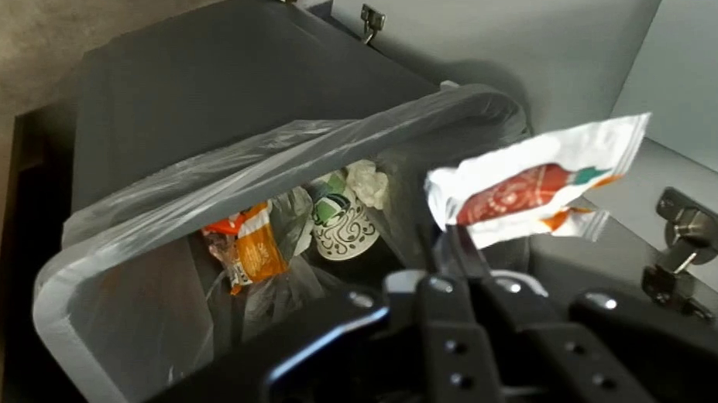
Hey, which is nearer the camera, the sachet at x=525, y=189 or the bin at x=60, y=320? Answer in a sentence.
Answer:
Between the sachet at x=525, y=189 and the bin at x=60, y=320, the one that comes first in depth is the sachet.
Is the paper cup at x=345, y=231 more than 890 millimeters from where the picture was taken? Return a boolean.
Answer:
False
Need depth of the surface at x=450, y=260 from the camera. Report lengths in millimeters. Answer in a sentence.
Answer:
In camera coordinates, the surface at x=450, y=260 has a depth of 145 millimeters.
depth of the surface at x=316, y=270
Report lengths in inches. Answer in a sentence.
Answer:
Looking through the camera, the surface at x=316, y=270 is about 26.5 inches away.
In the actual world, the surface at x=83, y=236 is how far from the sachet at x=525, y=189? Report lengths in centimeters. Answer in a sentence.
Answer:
The surface at x=83, y=236 and the sachet at x=525, y=189 are 33.8 centimeters apart.
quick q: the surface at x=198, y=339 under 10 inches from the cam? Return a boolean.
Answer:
False
